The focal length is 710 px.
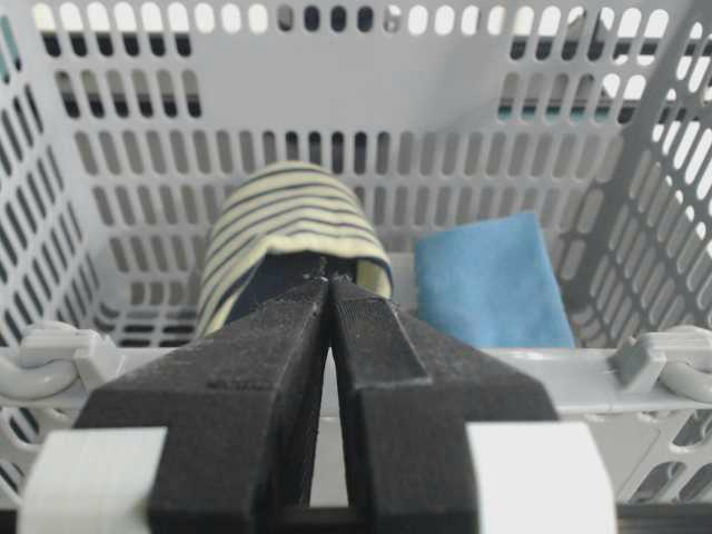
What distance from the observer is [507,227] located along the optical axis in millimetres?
465
